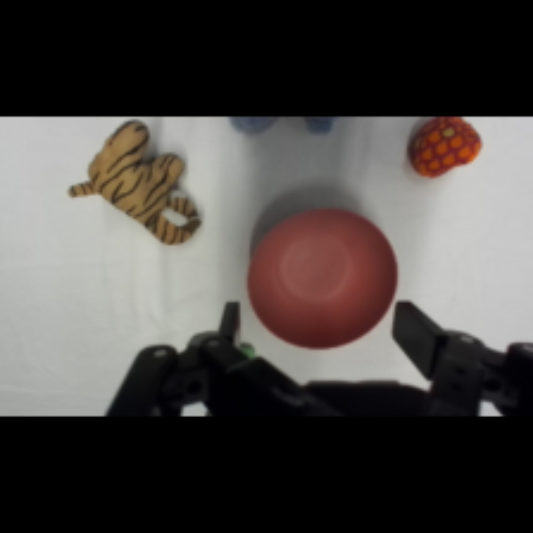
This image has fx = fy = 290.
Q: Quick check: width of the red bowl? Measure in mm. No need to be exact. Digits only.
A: 176
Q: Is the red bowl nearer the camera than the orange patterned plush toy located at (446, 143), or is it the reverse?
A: orange patterned plush toy
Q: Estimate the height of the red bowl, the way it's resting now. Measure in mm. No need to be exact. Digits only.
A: 54
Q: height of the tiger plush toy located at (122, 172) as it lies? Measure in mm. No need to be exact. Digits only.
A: 73
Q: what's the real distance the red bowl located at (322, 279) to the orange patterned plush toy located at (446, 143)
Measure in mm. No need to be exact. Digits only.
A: 204
